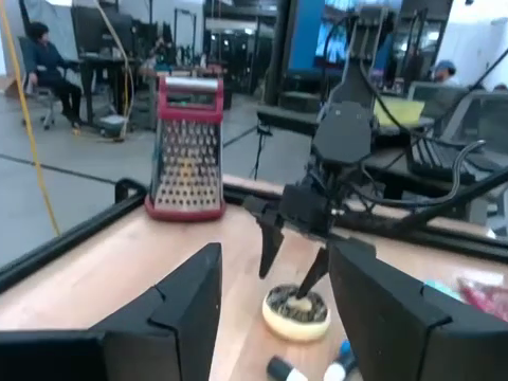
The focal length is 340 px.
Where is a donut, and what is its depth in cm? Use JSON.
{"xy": [297, 318], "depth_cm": 39.3}
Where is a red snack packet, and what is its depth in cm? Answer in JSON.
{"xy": [507, 303], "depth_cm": 48.4}
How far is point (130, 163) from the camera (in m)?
3.59
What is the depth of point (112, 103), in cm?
468.7
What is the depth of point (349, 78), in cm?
47.5
